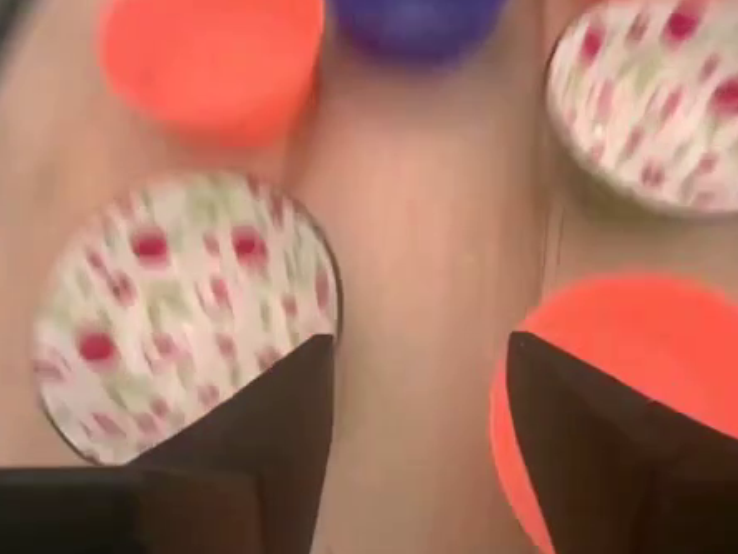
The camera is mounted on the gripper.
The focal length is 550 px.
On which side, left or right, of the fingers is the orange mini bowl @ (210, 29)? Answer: Left, no doubt.
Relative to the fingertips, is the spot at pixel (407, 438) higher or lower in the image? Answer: In the image, the spot at pixel (407, 438) appears lower than the fingertips.
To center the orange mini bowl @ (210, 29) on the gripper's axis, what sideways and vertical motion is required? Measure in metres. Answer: Move 0.109 m left and 0.074 m up.
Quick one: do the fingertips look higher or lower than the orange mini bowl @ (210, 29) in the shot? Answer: In the shot, the fingertips appear lower than the orange mini bowl @ (210, 29).
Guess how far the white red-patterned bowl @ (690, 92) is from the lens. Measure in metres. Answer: Roughly 0.276 m from the viewpoint.
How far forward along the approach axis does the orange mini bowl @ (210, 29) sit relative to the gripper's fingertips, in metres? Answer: I'd say 0.254 m.
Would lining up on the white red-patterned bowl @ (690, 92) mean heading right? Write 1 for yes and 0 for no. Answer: 1
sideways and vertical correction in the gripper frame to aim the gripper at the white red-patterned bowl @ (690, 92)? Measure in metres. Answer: It's 0.151 m right and 0.042 m up.
